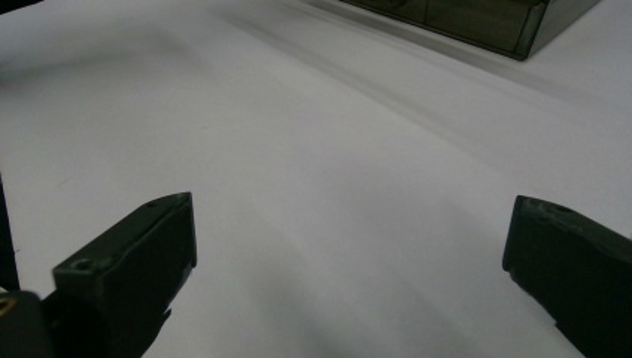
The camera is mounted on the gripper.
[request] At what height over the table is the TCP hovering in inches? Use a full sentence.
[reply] To bring its tips level with the table, the hand must descend 1.5 in.
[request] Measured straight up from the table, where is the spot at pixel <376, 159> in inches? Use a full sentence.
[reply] Relative to the table, the height of the spot at pixel <376, 159> is 0.0 in.
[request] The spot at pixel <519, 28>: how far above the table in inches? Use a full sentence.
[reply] The spot at pixel <519, 28> is 0.7 in above the table.
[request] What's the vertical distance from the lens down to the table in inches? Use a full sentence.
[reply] The lens's height over the table is 5.2 in.
